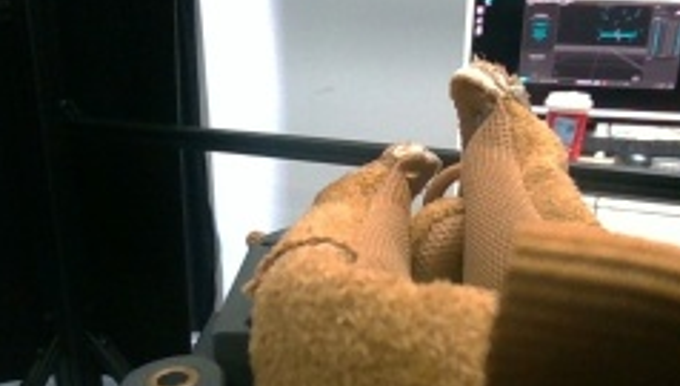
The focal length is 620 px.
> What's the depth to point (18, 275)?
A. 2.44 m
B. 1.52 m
B
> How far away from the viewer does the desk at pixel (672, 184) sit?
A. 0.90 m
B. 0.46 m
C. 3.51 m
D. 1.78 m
A
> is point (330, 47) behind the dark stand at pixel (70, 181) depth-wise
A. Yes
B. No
A
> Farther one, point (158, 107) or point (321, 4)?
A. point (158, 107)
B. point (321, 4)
B
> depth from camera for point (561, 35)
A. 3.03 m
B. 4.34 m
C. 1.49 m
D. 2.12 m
C
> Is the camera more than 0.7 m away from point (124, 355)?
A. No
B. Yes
B
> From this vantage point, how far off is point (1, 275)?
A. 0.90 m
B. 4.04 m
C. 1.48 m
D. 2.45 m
C
